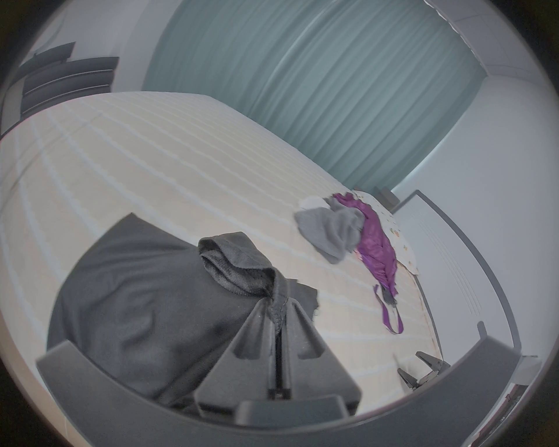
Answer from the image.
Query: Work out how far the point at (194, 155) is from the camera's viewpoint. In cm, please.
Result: 33.9
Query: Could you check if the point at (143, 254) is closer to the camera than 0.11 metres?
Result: No
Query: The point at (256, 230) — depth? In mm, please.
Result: 296
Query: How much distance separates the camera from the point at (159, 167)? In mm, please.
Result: 250
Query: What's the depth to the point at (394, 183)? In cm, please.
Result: 135.7
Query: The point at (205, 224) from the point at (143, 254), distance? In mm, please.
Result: 112
